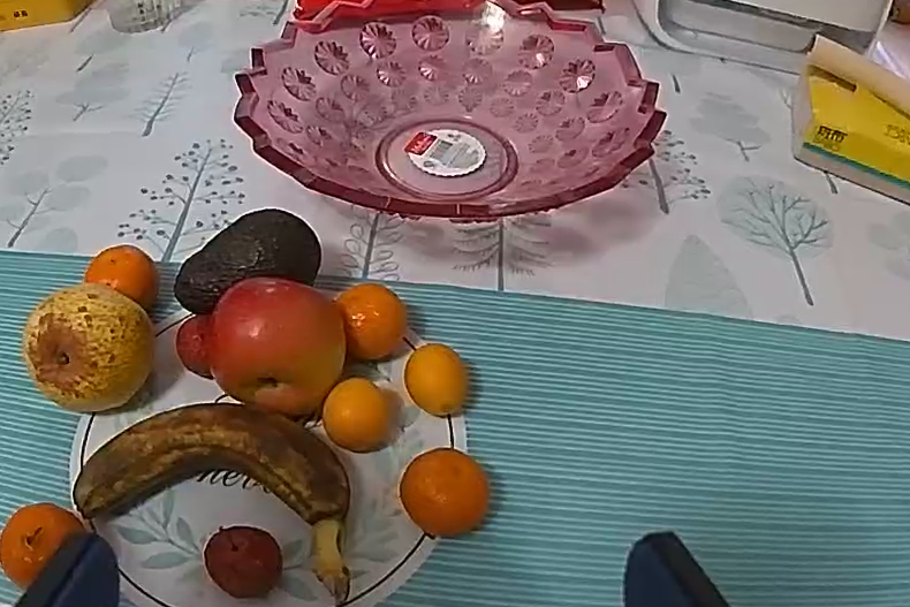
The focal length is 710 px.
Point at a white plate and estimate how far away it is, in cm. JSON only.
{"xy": [159, 566], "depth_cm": 31.0}
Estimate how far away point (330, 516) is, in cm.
30.6
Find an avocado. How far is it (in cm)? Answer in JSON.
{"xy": [248, 259], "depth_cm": 36.0}
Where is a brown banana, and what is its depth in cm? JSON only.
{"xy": [217, 454], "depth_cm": 31.9}
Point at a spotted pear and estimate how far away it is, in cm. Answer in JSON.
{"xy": [89, 348], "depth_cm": 32.6}
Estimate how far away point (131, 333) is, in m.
0.339
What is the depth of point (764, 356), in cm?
36.8
